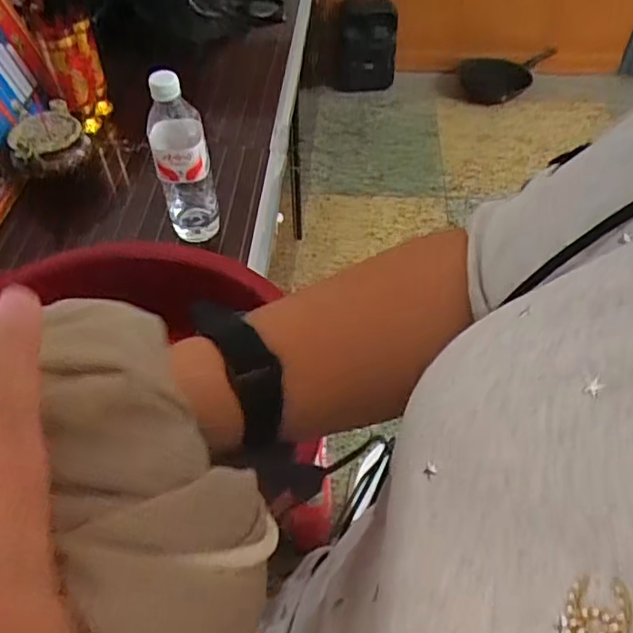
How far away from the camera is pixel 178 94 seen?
2.302ft

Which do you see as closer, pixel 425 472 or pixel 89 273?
pixel 425 472

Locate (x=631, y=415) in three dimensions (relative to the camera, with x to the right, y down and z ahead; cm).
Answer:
(9.1, 2.8, 17.4)

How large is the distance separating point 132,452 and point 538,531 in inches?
5.00

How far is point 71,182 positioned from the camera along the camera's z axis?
93.4 centimetres

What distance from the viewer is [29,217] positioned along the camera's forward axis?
0.948 metres

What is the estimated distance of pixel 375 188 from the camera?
2488mm

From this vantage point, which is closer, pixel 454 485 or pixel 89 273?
pixel 454 485

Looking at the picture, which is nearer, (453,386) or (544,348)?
(544,348)

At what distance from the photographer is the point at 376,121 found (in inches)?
109.63

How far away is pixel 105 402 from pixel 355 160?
2.551 m

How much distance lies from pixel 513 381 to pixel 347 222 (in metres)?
2.190

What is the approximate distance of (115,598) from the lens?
16.0 centimetres

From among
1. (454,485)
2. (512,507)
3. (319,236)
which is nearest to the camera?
(512,507)

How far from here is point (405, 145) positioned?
2682mm

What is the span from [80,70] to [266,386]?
0.915m

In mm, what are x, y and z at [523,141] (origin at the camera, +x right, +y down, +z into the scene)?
(863, -730, 2523)

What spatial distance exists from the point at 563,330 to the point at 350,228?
2.155 meters

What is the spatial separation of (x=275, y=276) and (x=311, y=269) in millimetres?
178

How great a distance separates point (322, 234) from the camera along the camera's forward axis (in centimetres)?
229.4

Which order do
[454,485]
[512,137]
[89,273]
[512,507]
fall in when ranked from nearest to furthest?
1. [512,507]
2. [454,485]
3. [89,273]
4. [512,137]

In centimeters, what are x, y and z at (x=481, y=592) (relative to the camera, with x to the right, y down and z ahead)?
(5.2, 8.7, 19.0)

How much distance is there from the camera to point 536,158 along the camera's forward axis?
243.3cm
